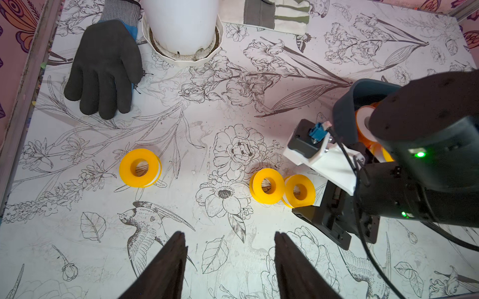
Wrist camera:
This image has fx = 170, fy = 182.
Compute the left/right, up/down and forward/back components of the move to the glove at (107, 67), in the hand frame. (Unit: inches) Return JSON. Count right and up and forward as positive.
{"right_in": -8.7, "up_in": 2.8, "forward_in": 10.4}

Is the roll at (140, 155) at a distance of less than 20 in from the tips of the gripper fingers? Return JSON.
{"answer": true}

